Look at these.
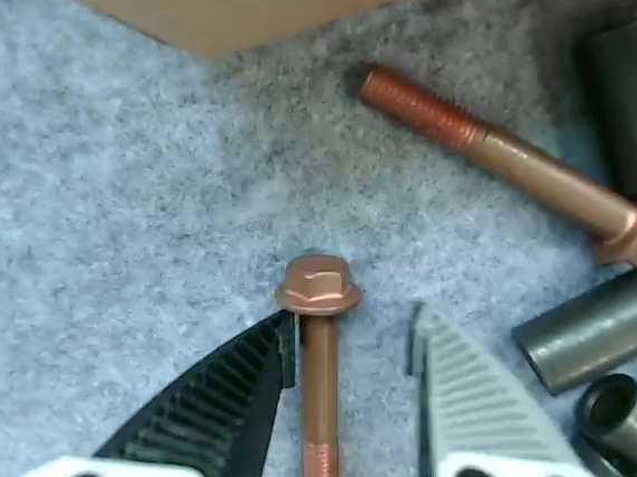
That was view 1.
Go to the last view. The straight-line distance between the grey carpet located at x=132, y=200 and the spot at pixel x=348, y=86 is 5.6 centimetres.
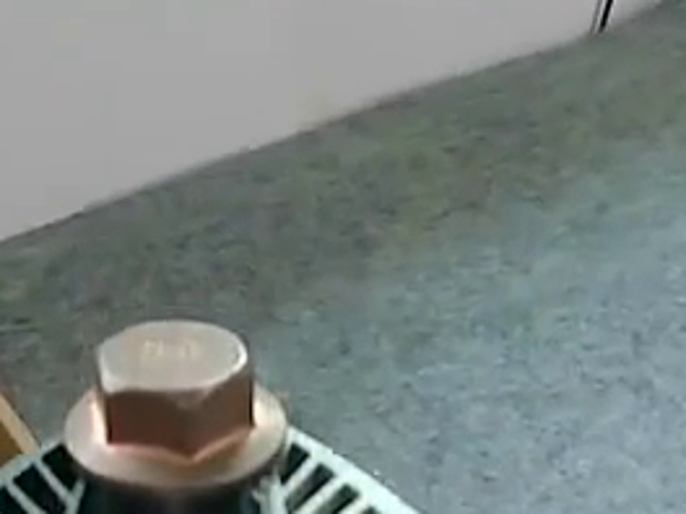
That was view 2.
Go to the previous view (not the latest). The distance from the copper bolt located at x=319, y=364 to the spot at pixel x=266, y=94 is 6.2 centimetres.
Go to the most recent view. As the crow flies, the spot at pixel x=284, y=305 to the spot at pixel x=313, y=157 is 11.4 centimetres.
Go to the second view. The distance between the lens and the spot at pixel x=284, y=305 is 45.7 centimetres.
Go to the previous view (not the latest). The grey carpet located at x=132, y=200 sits 11.8 centimetres from the camera.
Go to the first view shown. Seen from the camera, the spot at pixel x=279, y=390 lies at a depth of 11.5 centimetres.
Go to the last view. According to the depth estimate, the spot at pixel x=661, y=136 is 59.1 centimetres from the camera.
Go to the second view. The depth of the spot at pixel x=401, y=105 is 59.8 centimetres.
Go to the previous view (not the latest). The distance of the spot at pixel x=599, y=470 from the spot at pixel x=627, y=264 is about 4.6 centimetres.
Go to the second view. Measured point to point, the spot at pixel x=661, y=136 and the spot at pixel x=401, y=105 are 12.3 centimetres apart.
